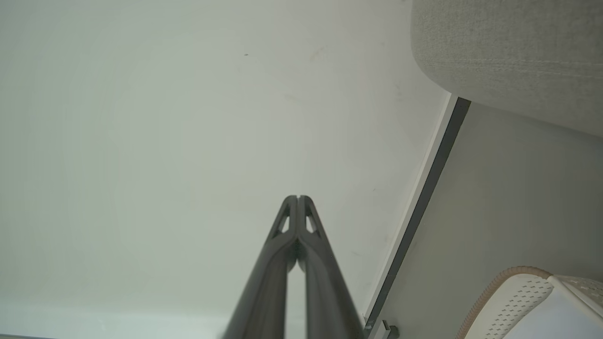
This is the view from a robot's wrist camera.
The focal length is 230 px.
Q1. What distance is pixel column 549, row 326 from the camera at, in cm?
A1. 33.7 centimeters

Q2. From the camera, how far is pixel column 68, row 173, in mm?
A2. 629 millimeters

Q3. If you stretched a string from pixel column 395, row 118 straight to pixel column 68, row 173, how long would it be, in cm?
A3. 92.3 centimeters

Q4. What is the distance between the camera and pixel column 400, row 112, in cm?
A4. 60.8 centimeters

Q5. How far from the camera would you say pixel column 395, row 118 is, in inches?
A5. 24.2 inches

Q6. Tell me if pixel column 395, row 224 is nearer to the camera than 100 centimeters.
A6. Yes

